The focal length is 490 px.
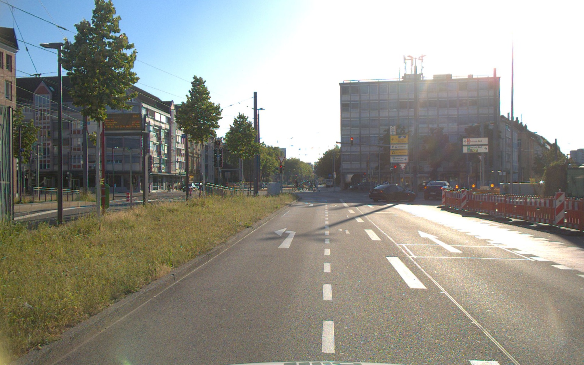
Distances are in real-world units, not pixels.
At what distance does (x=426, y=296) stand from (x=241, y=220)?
31.6ft

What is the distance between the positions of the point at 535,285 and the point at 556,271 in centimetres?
158

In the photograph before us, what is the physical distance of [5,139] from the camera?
10.4 meters

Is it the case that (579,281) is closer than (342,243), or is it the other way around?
(579,281)

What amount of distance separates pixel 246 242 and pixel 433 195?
35772mm

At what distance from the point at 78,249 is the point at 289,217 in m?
12.0

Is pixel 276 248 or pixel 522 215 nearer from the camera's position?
pixel 276 248

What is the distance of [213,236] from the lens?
10881 mm

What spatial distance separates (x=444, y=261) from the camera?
981cm

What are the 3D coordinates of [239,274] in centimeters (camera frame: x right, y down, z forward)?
(-94, 148, 802)

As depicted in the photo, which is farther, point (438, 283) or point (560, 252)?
point (560, 252)

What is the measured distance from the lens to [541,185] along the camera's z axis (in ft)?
106

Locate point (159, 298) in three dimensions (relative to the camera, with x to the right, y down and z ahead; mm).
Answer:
(-1796, 1475, 6410)

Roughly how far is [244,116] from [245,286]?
24857 millimetres

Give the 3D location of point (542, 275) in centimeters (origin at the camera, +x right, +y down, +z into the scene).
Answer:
(424, 157, 848)

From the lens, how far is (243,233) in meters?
13.3

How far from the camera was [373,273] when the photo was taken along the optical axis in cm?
832

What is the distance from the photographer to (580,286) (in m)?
7.51

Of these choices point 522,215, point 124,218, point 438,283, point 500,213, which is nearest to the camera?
point 438,283

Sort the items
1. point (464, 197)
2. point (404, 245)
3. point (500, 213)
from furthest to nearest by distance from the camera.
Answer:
point (464, 197)
point (500, 213)
point (404, 245)

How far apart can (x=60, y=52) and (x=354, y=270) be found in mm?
9488

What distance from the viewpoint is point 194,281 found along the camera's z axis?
24.9ft

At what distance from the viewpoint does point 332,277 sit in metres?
7.96
